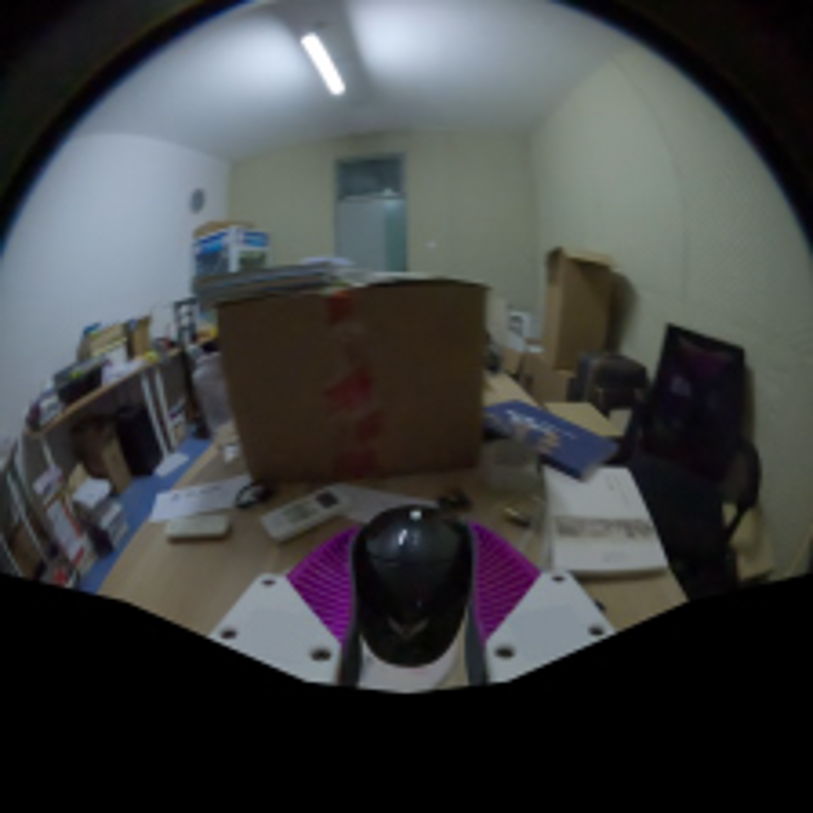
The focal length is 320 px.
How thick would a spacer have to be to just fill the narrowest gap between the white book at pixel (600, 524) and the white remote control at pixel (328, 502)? 0.29 m
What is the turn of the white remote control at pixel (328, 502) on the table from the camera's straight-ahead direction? 49 degrees
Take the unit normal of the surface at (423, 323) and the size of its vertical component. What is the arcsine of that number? 0 degrees
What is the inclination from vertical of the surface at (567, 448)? 84 degrees
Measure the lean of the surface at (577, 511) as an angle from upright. 89 degrees
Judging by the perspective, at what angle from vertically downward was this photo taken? 68 degrees
